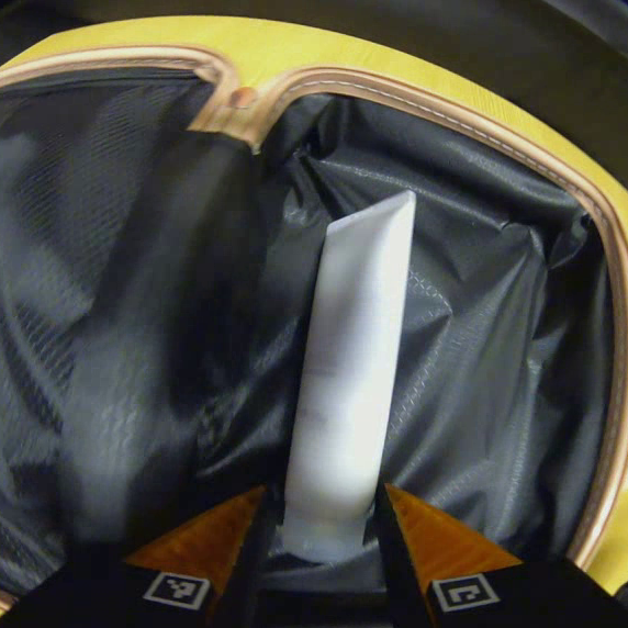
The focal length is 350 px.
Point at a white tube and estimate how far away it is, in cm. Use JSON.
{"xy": [344, 464], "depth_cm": 13.3}
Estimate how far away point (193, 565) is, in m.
0.07
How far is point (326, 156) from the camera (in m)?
0.18
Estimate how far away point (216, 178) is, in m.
0.11
